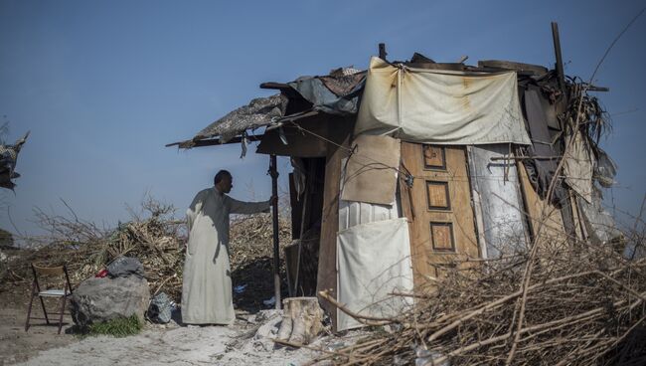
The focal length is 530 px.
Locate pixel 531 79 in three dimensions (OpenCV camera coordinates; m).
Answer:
(3.21, -1.60, 8.18)

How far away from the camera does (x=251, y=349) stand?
638 centimetres

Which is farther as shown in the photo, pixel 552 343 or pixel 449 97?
pixel 449 97

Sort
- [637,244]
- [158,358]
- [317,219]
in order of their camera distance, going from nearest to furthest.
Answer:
[637,244], [158,358], [317,219]

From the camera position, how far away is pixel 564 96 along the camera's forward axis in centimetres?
845

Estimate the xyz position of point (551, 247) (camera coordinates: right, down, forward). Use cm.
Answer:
(192, 54, 446)

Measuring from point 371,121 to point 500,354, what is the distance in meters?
4.30

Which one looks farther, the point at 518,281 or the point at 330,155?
the point at 330,155

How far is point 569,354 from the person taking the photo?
138 inches

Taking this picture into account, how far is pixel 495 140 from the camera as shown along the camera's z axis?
7.70 meters

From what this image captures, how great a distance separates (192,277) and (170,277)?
220 centimetres

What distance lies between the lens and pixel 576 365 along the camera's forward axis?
11.7 feet

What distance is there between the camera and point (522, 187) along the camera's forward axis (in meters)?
7.75

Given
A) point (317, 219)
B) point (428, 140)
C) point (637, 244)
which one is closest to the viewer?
point (637, 244)

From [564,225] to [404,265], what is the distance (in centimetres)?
263

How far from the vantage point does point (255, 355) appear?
614 cm

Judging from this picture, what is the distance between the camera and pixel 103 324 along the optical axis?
7.47 m

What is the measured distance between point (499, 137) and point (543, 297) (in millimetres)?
4340

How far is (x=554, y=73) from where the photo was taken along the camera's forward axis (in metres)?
8.47

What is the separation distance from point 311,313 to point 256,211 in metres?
2.61

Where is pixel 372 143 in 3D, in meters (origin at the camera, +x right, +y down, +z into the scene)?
(0.68, -0.55, 7.38)

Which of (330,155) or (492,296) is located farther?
(330,155)

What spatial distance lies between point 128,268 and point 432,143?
16.2ft
